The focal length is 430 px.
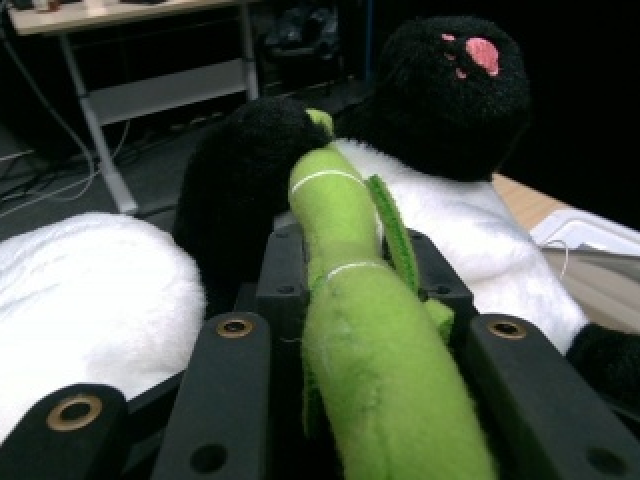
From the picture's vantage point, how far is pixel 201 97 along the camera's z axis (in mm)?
2024

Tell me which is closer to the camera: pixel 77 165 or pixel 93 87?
pixel 93 87

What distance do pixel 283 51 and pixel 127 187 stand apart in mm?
980

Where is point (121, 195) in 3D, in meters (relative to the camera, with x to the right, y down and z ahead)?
(-0.833, -0.189, 1.785)

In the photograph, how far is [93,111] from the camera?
1733 millimetres

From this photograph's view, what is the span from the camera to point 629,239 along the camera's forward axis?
0.563 meters

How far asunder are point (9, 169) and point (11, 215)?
0.364 meters

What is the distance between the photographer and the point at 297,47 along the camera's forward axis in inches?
82.48

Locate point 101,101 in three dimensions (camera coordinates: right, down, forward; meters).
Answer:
(-0.919, -0.585, 1.781)

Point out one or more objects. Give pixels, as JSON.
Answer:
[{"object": "green plush bamboo stalk", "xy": [365, 331]}]

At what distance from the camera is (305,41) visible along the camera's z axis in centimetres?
208.8

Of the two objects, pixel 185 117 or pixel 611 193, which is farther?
pixel 185 117

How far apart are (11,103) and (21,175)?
36.3 cm

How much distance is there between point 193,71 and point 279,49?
1.423 feet

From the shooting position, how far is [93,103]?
176.2cm

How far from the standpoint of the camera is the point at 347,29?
2.160 meters

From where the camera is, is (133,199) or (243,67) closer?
(133,199)

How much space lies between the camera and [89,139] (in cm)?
197.8
